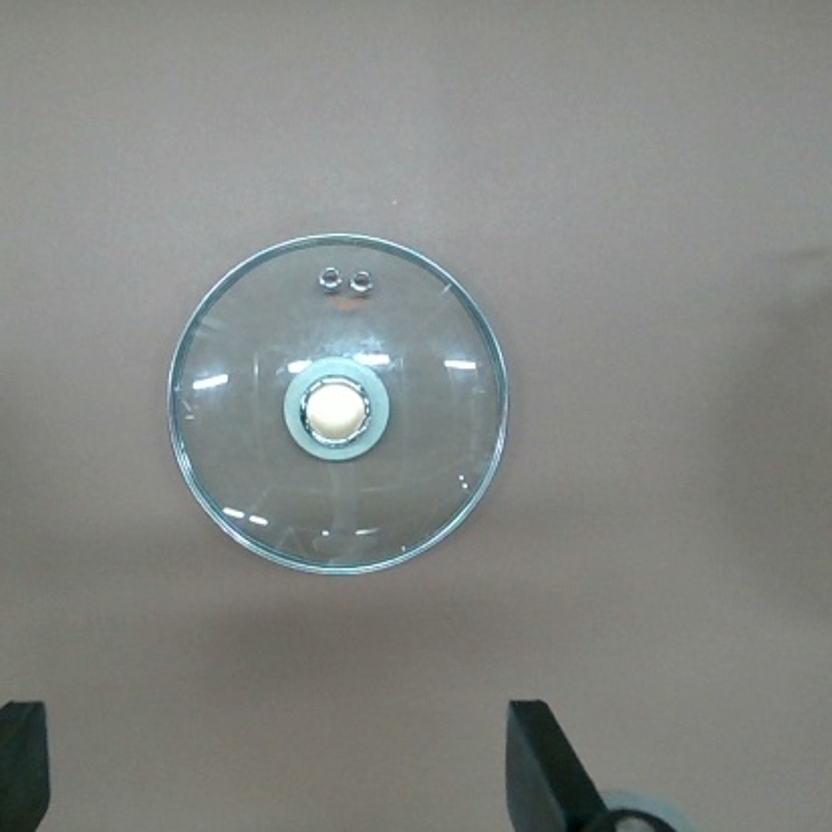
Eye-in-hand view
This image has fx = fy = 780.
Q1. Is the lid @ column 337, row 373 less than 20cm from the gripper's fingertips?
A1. no

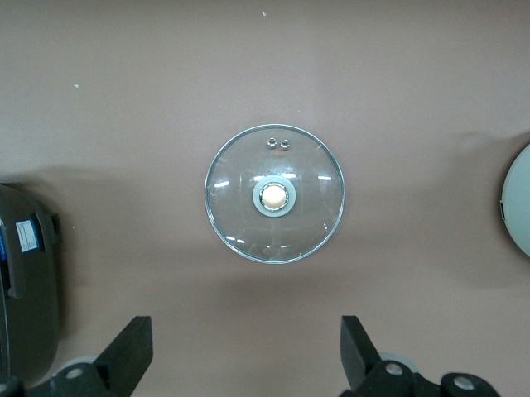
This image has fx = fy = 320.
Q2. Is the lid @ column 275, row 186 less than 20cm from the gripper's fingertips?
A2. no

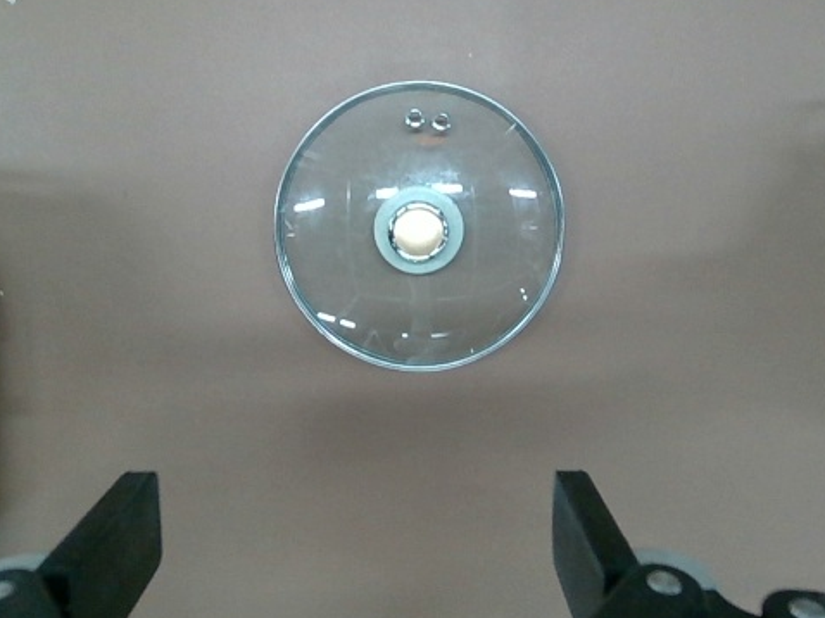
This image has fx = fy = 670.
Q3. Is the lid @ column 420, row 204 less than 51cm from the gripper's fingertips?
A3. yes

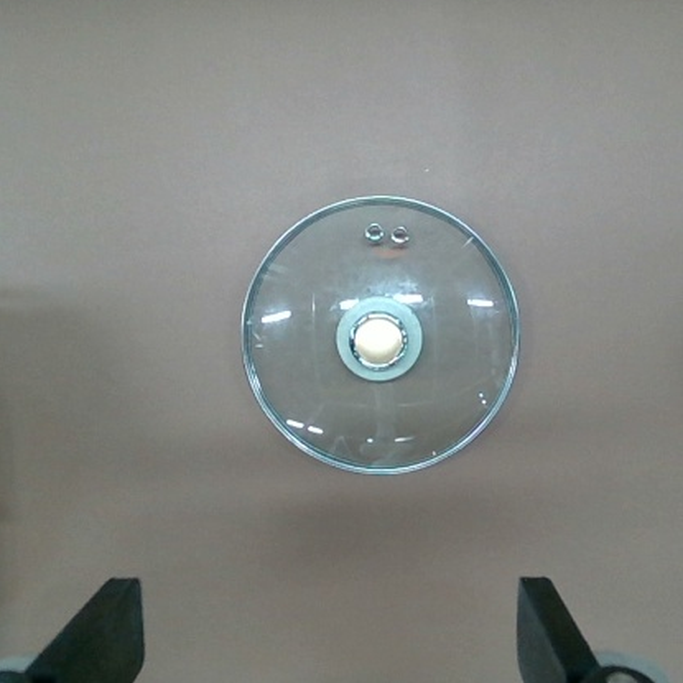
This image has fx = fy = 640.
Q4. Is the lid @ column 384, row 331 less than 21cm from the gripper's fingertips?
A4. no

